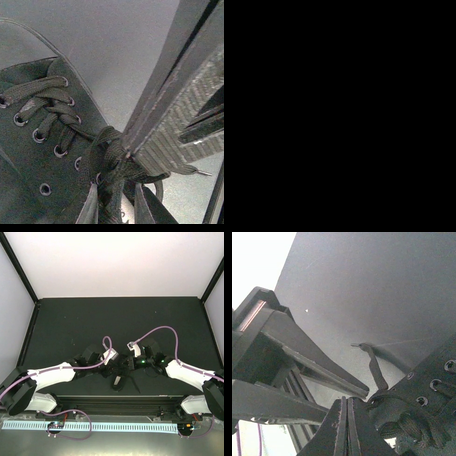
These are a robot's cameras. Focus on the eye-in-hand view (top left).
The shoe near [22, 139] sits 75 millimetres from the gripper's fingertips.
